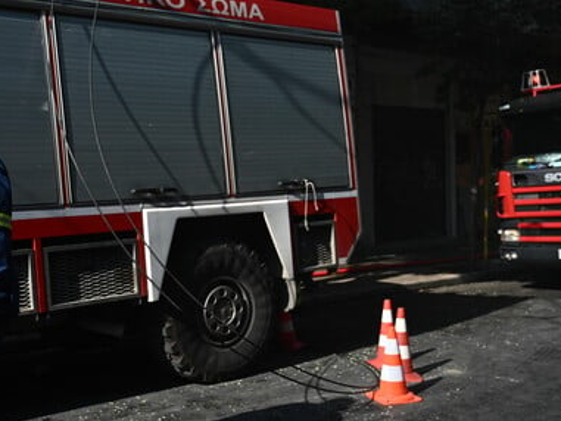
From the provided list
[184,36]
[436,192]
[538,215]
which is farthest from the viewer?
[436,192]

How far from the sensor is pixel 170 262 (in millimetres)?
5419

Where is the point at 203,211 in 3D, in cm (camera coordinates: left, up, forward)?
(56, -1, 553)

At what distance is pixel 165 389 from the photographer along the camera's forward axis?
5.61 metres

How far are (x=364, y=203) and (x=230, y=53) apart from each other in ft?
34.0

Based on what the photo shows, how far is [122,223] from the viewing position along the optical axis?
513 centimetres

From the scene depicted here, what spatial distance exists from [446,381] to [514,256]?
498 centimetres

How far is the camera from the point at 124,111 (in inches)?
205

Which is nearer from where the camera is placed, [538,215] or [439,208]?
[538,215]

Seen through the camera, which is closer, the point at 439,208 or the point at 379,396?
the point at 379,396

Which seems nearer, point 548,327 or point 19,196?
point 19,196

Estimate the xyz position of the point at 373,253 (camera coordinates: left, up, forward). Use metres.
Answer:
(-1.88, -0.89, 15.62)

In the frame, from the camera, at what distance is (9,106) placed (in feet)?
15.2

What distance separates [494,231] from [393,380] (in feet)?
38.2

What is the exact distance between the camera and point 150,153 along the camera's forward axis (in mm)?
5329

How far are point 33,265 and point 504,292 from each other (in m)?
7.69

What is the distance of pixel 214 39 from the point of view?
5807 millimetres

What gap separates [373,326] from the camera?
325 inches

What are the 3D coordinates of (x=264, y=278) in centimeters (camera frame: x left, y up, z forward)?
(13, -53, 592)

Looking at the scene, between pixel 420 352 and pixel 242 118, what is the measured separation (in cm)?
264

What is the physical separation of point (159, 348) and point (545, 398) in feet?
8.85

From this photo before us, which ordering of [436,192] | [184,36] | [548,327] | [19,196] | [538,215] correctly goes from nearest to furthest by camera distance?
1. [19,196]
2. [184,36]
3. [548,327]
4. [538,215]
5. [436,192]

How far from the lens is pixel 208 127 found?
5.69 meters
